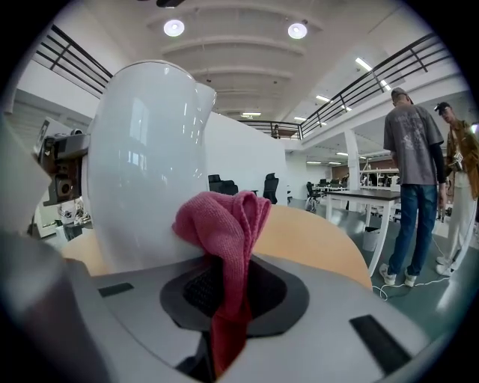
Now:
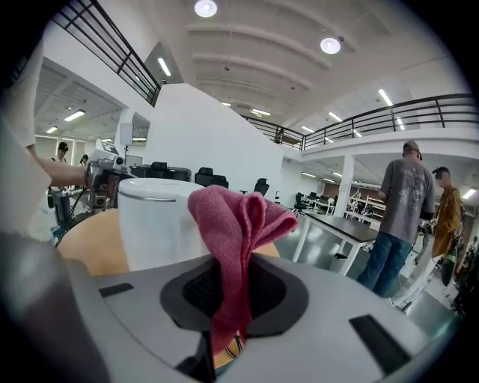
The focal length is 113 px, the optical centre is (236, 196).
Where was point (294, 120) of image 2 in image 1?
[285, 113]
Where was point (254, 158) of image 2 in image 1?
[256, 156]
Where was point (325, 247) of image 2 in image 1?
[350, 226]
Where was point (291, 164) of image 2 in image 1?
[294, 156]
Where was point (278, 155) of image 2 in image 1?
[279, 149]
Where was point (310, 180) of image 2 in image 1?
[316, 168]
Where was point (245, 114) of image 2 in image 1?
[237, 118]
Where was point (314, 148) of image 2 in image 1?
[312, 134]
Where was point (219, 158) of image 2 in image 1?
[224, 164]
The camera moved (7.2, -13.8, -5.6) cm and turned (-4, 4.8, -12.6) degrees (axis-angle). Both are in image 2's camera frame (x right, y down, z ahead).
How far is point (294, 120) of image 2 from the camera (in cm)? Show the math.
Match in image 1: (285, 113)
Lens distortion: too large to triangulate
Depth: about 552.4 cm
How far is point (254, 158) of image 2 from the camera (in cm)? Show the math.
Match in image 1: (256, 156)
Lens distortion: small
With the camera's turn undone = (256, 156) rotated by (4, -4.8, 12.6) degrees = (256, 152)
Shift in y = 152 - 158 = -6 px, too small to triangulate
Depth: about 298.8 cm
